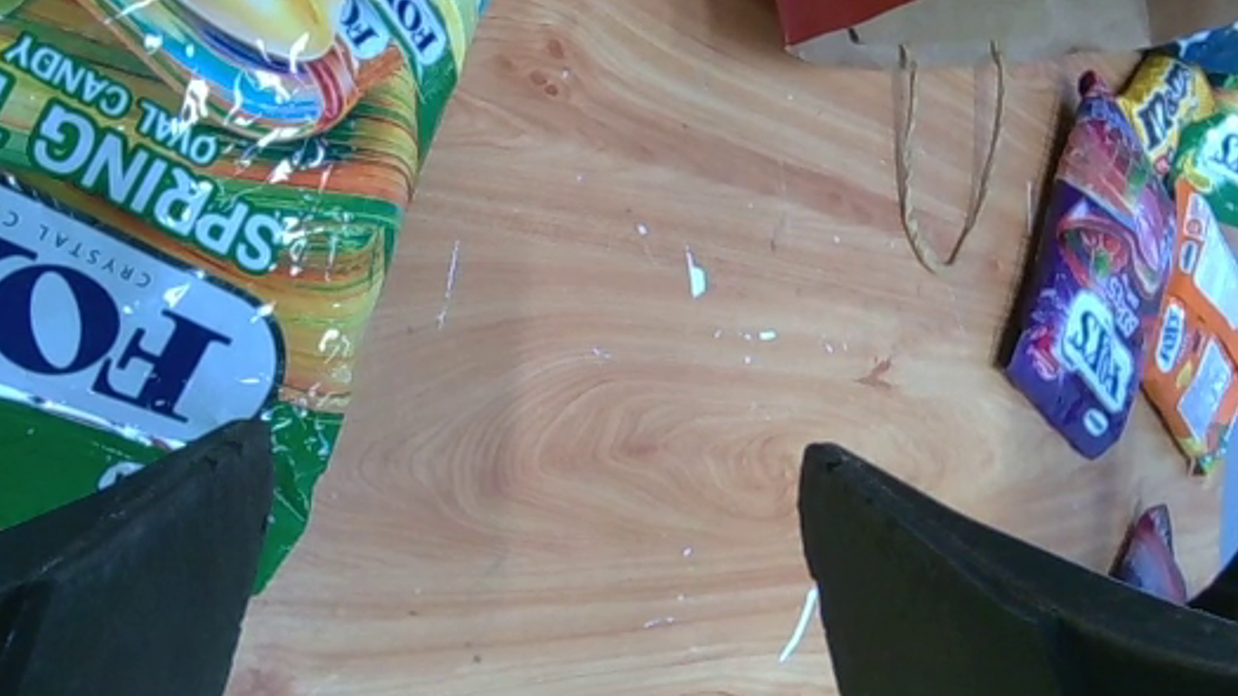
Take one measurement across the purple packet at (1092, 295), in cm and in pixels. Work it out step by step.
True size ≈ 15.5 cm
Opposite edges: (1056, 431), (1136, 135)
Size in the image = √((1136 − 1056)² + (431 − 135)²) = 307 px
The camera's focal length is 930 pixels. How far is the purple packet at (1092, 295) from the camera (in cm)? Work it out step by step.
Distance = focal length × true size / size in the image = 930 × 15.5 / 307 = 47.0 cm
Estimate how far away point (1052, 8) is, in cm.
42.4
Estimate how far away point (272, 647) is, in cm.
20.4
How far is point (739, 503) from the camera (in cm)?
31.0
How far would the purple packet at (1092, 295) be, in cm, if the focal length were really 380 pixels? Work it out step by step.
Distance = focal length × true size / size in the image = 380 × 15.5 / 307 = 19.2 cm
